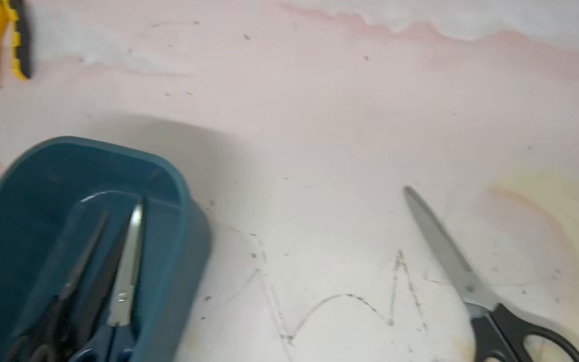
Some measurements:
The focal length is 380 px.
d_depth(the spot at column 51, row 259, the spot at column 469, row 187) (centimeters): 6.6
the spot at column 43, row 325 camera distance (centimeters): 30.9
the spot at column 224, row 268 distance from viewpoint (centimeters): 30.1
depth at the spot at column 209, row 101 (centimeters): 36.9
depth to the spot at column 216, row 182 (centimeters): 33.3
